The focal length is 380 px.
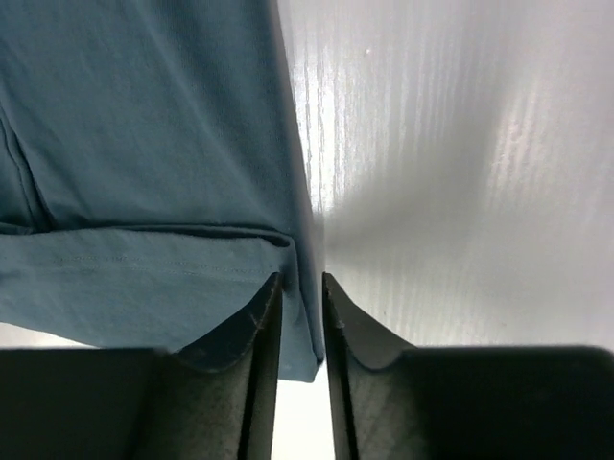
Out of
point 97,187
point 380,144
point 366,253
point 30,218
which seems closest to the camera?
point 380,144

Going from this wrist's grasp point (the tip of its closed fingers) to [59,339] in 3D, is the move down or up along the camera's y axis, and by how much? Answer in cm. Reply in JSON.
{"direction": "down", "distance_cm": 5.7}

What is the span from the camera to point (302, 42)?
13.0 cm

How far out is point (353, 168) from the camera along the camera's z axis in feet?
0.465

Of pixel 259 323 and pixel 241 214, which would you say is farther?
pixel 241 214

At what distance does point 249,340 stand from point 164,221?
0.110 metres

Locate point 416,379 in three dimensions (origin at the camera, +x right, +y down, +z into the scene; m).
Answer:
(0.010, 0.013, 0.034)

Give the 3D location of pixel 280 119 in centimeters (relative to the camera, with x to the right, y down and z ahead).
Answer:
(-0.9, -4.2, 13.9)

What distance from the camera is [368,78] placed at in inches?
5.00

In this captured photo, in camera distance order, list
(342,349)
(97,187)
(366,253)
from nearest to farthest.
(342,349) → (366,253) → (97,187)

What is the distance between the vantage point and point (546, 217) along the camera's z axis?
12.6 centimetres

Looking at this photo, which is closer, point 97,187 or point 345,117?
point 345,117

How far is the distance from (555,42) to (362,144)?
0.209ft

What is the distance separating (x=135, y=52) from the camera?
146 millimetres

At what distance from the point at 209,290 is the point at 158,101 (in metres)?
0.088

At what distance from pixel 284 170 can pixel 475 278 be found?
8.4 centimetres

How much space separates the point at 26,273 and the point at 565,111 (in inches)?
10.52

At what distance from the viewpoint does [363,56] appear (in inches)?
4.92

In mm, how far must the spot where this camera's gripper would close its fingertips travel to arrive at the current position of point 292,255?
14

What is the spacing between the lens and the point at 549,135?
11.6 centimetres

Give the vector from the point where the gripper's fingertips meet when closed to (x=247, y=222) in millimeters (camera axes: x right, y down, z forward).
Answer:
(-23, -24, 12)

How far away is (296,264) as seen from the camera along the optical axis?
6.28 inches

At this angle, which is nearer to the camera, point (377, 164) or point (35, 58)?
point (377, 164)

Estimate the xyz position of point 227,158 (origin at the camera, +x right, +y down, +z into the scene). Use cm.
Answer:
(-3.1, -2.9, 14.9)

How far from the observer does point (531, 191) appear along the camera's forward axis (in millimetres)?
124

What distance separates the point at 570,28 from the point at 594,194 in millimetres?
50

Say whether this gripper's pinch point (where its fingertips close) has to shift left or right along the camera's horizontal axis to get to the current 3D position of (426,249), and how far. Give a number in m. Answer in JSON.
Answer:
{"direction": "right", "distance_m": 0.049}
